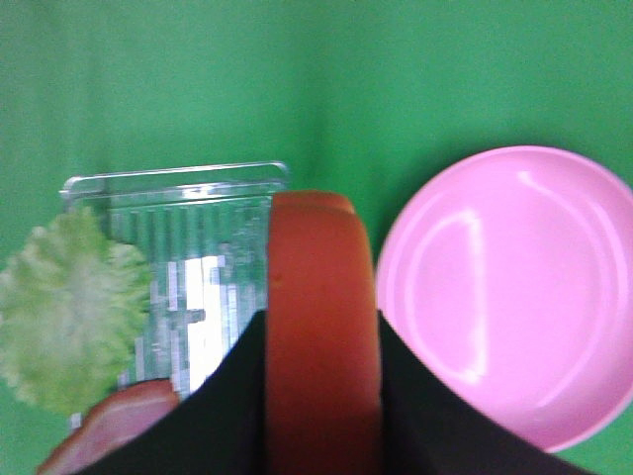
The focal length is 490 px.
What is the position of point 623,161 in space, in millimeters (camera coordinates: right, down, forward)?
(233, -41, 372)

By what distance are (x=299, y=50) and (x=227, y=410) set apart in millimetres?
314

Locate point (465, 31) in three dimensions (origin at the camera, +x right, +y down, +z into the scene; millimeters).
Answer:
(111, -136, 363)

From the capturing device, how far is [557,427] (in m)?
0.34

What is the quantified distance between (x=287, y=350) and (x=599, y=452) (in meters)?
0.39

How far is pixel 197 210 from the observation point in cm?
34.1

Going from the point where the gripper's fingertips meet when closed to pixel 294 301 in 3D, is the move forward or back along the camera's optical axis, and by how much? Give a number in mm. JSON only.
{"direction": "back", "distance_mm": 42}

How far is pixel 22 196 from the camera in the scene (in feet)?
1.09

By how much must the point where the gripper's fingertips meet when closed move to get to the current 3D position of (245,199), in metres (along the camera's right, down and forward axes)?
(-0.049, -0.043, 0.223)

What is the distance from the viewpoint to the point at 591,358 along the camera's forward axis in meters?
0.36

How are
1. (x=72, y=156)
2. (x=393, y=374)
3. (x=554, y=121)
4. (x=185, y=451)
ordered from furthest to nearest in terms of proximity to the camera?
(x=554, y=121) > (x=72, y=156) > (x=393, y=374) > (x=185, y=451)

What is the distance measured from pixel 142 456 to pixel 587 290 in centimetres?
37.3

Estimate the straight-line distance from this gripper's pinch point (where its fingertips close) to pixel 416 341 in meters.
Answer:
0.24

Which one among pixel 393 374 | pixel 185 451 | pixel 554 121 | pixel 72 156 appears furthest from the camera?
pixel 554 121

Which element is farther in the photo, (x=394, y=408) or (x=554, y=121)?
(x=554, y=121)

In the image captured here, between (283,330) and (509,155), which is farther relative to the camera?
(509,155)

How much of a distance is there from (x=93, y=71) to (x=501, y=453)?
0.35m

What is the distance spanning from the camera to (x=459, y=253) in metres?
0.35

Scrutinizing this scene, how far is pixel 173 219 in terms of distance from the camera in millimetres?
339

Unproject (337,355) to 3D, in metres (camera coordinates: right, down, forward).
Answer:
(0.004, 0.022, 0.076)

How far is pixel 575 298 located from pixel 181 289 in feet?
0.93

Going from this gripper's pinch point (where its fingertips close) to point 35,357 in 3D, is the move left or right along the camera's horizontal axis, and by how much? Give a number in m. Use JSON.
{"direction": "left", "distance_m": 0.143}

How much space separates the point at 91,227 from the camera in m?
0.31

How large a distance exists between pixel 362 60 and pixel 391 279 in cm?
15.9

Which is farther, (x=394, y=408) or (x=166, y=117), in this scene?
(x=166, y=117)

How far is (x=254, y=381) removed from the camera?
0.09 m

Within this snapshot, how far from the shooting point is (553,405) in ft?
1.16
